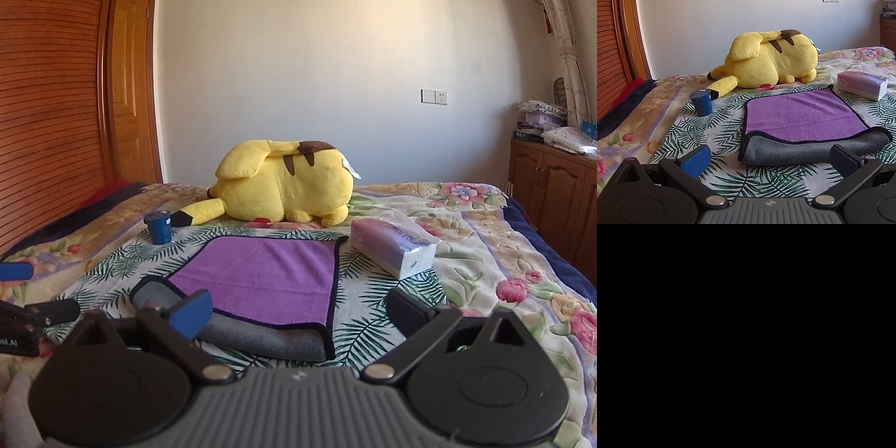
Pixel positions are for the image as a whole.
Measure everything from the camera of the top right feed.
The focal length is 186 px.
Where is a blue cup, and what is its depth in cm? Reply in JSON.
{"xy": [701, 101], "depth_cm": 49.9}
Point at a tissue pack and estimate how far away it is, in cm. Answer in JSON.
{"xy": [861, 84], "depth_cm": 51.2}
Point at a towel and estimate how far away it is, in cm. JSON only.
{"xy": [802, 115], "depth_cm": 46.1}
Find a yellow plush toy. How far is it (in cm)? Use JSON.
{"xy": [770, 60], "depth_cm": 70.3}
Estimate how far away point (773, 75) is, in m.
0.713
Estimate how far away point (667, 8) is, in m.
1.398
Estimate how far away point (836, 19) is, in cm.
160.4
